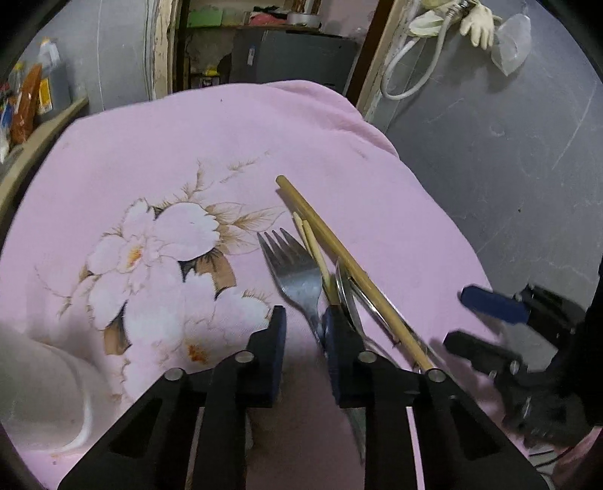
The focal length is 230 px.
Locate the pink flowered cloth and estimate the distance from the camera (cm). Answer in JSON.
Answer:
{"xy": [158, 158], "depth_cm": 17.2}

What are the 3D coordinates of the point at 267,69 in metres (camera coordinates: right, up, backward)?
(-0.152, 0.800, -0.757)

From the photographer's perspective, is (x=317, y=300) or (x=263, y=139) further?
(x=263, y=139)

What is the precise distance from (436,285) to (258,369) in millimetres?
147

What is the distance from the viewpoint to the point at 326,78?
0.898 m

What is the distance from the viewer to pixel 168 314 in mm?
106

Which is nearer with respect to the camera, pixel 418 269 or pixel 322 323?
pixel 322 323

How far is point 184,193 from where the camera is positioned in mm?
156

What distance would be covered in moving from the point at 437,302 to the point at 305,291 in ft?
0.328

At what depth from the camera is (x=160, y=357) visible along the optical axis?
9.2 centimetres

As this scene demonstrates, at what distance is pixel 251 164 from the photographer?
192mm

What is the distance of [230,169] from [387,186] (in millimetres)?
149

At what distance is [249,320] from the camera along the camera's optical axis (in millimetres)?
119

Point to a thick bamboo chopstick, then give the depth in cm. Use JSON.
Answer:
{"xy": [348, 259], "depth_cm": 14.0}

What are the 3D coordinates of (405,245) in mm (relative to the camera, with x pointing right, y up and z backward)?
(83, 7, -173)

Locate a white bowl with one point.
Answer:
(45, 396)

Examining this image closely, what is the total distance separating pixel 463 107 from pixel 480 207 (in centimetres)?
32.8

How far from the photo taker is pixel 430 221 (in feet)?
0.644

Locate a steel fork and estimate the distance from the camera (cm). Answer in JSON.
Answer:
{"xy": [297, 274], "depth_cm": 13.8}

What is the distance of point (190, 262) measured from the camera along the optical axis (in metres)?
0.127

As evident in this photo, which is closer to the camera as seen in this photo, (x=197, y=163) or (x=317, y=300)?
(x=317, y=300)
